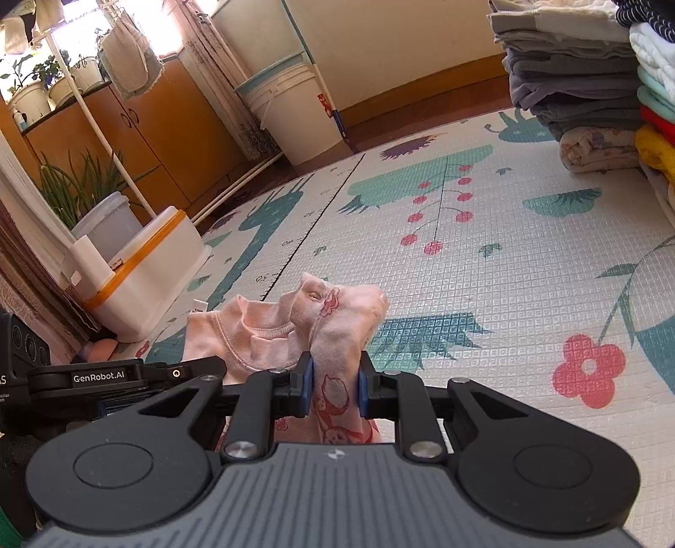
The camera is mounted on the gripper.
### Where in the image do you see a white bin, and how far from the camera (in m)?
<143, 269>, 0.691 m

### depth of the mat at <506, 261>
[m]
roughly 0.280 m

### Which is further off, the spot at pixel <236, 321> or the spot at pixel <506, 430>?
the spot at pixel <236, 321>

